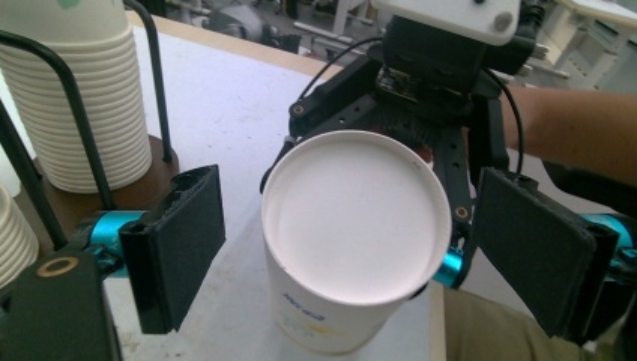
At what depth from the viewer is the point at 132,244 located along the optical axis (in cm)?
6.7

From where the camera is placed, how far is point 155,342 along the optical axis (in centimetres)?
18.0

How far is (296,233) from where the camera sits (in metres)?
0.085

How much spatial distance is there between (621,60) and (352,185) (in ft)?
10.700

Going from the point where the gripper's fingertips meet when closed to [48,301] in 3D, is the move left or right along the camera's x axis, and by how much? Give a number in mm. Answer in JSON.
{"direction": "left", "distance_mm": 55}

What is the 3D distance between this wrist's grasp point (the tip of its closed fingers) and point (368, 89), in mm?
89

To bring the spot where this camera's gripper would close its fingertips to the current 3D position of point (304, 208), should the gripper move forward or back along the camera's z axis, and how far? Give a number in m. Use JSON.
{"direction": "back", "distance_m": 0.024}

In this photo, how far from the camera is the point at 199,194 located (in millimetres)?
88

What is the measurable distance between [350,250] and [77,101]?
0.174 metres

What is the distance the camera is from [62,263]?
2.48 inches

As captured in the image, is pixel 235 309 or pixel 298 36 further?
pixel 298 36

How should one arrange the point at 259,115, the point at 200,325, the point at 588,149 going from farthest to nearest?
the point at 259,115
the point at 588,149
the point at 200,325

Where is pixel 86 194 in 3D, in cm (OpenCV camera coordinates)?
(-16.7, 1.1, 23.3)

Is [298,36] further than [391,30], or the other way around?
[298,36]

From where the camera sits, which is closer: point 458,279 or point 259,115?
point 458,279

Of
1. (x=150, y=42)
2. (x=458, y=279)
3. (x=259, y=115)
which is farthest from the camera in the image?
(x=259, y=115)

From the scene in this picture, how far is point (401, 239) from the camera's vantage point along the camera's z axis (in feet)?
0.278

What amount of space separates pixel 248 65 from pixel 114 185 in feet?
1.006

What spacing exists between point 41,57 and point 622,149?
1.285 ft

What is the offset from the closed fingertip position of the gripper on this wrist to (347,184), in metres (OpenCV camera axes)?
(-0.002, -0.005, -0.020)

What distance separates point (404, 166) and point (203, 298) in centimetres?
16.5

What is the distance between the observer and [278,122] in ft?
1.251

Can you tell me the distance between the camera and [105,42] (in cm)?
18.4

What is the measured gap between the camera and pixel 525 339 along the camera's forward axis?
309 mm

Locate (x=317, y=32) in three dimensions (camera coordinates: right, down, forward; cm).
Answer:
(0.4, -115.0, 254.3)

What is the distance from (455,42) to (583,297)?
0.346 feet

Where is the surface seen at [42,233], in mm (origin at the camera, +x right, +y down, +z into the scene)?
(-173, 35, 203)
